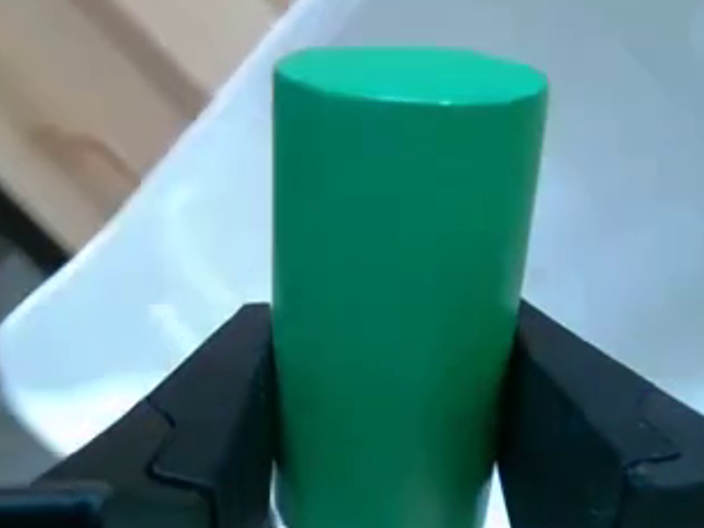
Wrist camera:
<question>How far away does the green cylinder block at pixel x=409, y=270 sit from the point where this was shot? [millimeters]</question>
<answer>roughly 76 millimeters</answer>
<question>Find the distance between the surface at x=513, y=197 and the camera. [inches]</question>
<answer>roughly 3.0 inches</answer>
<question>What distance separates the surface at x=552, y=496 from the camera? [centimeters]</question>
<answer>roughly 7.5 centimeters</answer>
